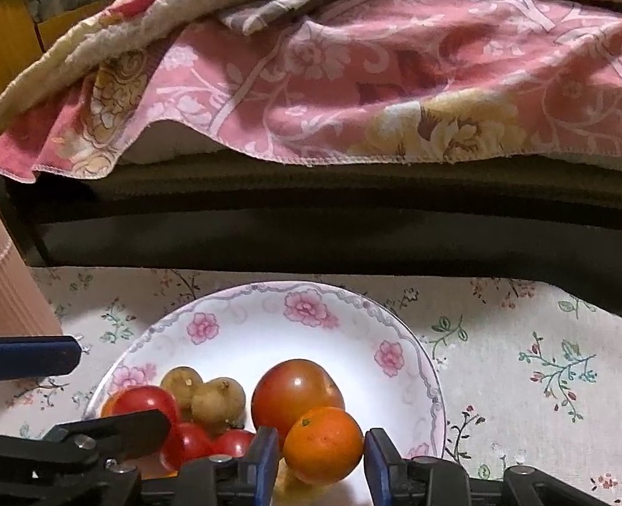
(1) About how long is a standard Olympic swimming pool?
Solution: 50 metres.
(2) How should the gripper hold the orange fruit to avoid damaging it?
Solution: Gently by its sides, without squeezing hard.
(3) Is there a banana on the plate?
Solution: No, there isn't.
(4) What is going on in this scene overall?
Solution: A gripper is reaching over a white plate with pink flowers that holds several small round fruits in red, orange and tan. The plate sits on a pale cloth with a sprig pattern. Behind it is a dark piece of furniture with pink floral fabric draped over the top.
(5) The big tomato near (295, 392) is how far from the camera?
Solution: 182 mm
